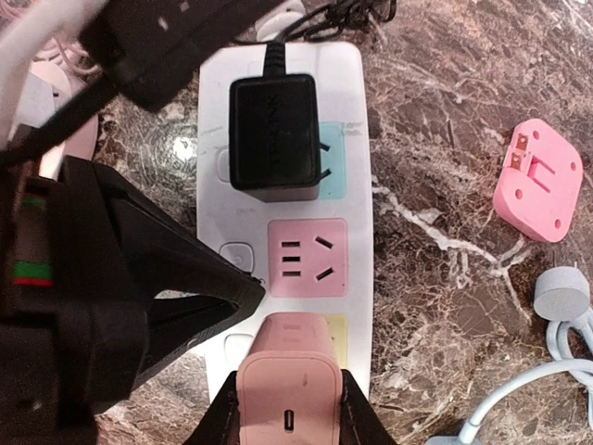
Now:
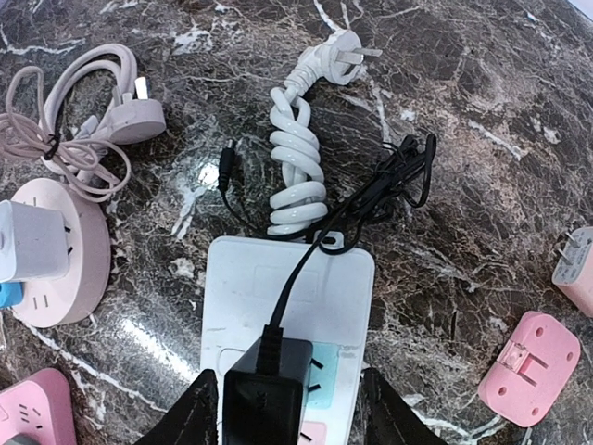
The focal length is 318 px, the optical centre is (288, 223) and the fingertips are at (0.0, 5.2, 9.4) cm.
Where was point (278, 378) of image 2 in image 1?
[288, 76]
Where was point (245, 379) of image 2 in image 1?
[253, 87]
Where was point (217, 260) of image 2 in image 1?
[210, 67]
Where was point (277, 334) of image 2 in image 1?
[280, 49]
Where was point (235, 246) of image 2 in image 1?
[227, 51]
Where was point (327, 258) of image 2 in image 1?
[315, 48]
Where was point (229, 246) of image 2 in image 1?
[220, 53]
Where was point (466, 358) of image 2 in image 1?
[472, 168]
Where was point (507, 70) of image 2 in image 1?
out of view
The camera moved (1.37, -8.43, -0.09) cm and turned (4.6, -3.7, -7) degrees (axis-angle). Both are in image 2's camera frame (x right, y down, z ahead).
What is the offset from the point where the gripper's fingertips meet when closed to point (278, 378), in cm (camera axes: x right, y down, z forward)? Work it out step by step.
Match in image 1: (288, 76)
Lens distortion: too large to triangulate
Estimated depth ~ 9.1 cm
Right of the camera ~ -0.3 cm
Down from the camera ~ 4.8 cm
Offset = (right, down, depth) - fingertips = (-0.3, 4.8, 9.1) - (0.0, 5.2, 9.4) = (-0.3, -0.4, -0.3) cm
Would closing now pinch that exact spot? yes
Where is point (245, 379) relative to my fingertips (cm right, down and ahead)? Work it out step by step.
Match in image 1: (253, 87)
Lens distortion: too large to triangulate
Estimated depth ~ 9.2 cm
Right of the camera ~ -1.4 cm
Down from the camera ~ 4.9 cm
Offset = (right, down, depth) - fingertips = (-1.4, 4.9, 9.2) - (0.0, 5.2, 9.4) = (-1.4, -0.3, -0.2) cm
Would closing now pinch that exact spot? yes
